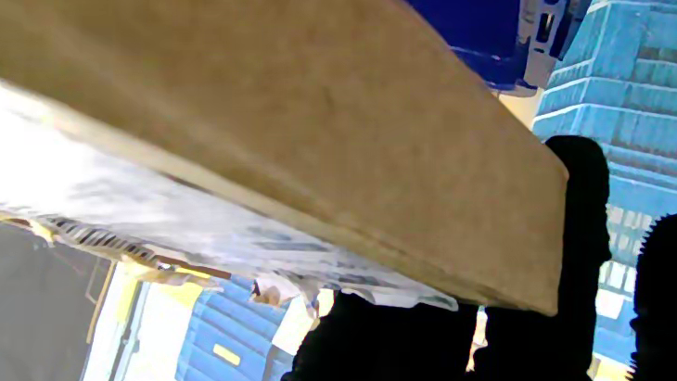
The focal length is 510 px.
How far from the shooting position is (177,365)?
1.520 feet

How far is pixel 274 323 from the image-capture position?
41.2 cm

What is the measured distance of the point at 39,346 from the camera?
0.590 metres

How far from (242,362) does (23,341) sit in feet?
1.103

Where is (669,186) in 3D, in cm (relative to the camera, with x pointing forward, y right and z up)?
(28.1, 19.5, 0.2)

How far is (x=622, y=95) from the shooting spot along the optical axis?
0.991 ft

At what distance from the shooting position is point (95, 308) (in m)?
0.553

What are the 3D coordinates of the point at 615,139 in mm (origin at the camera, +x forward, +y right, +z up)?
(300, 172, 32)

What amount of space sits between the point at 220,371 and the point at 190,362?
0.037 m

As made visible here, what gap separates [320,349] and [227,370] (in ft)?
1.087

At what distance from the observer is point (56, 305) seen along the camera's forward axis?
1.933ft

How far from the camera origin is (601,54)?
1.030 ft

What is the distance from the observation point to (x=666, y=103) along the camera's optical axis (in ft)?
0.947

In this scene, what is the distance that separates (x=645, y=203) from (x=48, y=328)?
23.67 inches

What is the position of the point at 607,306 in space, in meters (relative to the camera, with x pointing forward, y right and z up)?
(0.287, 0.160, -0.069)

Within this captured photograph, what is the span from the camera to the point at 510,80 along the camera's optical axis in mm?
302
